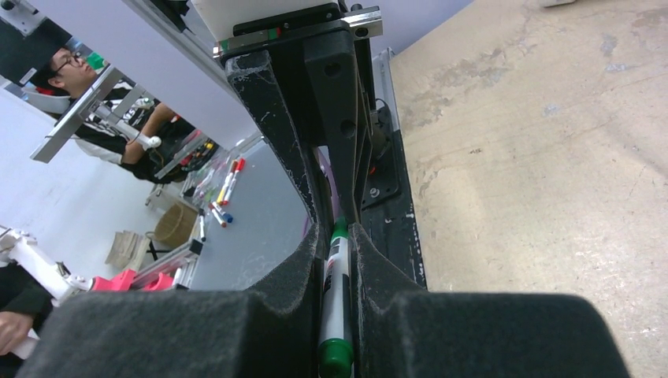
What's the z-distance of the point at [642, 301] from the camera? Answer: 23.8cm
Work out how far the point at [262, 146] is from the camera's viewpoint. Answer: 85.9cm
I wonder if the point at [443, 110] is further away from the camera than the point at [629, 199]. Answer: Yep
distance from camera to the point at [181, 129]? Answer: 175.4cm
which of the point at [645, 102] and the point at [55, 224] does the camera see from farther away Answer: The point at [55, 224]
